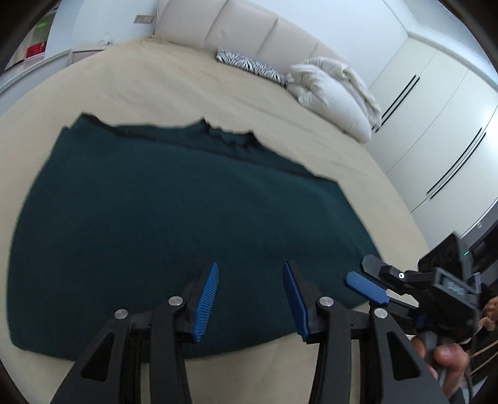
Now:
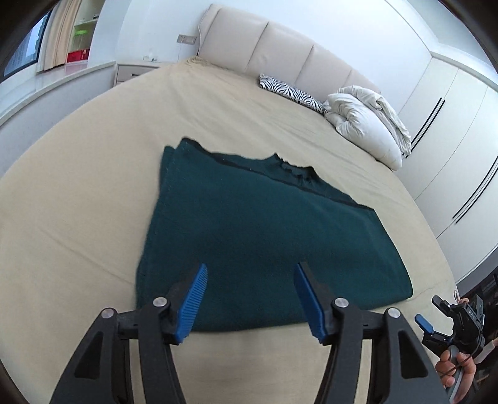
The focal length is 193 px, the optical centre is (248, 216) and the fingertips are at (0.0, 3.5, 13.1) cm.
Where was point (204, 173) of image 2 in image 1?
[94, 150]
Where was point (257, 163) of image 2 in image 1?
[176, 132]
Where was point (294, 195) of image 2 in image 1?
[218, 167]
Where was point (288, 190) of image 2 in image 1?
[209, 161]
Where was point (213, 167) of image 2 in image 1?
[109, 143]
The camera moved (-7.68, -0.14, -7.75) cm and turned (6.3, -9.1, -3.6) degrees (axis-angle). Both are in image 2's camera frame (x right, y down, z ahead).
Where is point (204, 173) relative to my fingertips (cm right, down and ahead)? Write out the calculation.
In image 1: (94, 150)
Lens distortion: too large to triangulate
Estimated depth: about 27.2 cm
Right of the camera: about -6.4 cm
Down from the camera: about -6.3 cm
From the fingertips = (right, down, depth) - fingertips = (-6.4, -6.3, 27.2) - (0.0, 3.5, 13.1) = (-6.4, -9.8, 14.1) cm
Would the fingertips close on that exact spot? no
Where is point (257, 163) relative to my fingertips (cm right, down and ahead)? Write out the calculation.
In image 1: (176, 132)
Lens distortion: too large to triangulate
Estimated depth: about 35.5 cm
Right of the camera: about 1.9 cm
Down from the camera: about -9.9 cm
From the fingertips = (right, down, depth) - fingertips = (1.9, -9.9, 35.5) - (0.0, 3.5, 13.1) = (1.9, -13.4, 22.4) cm
Would the fingertips close on that exact spot? no
